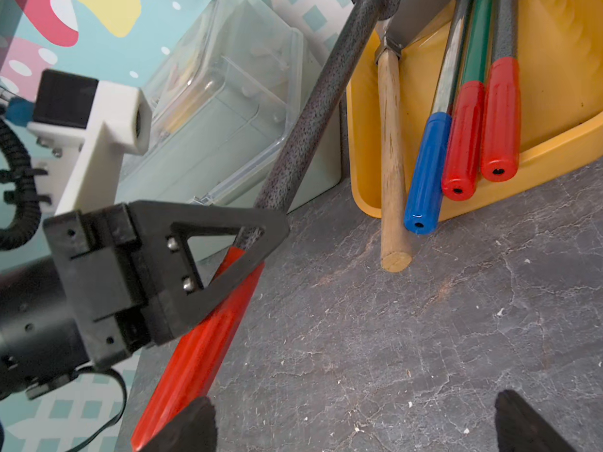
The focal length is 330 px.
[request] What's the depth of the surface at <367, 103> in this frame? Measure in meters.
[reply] It's 0.426 m away.
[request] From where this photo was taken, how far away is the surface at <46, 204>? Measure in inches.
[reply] The camera is 7.8 in from the surface at <46, 204>.
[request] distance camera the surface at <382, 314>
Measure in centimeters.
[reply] It's roughly 34.3 cm from the lens.
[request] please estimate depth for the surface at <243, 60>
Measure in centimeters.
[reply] It's about 39.3 cm away.
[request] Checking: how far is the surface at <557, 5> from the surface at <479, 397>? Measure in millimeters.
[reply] About 375 mm.
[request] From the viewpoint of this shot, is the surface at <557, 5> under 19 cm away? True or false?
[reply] false
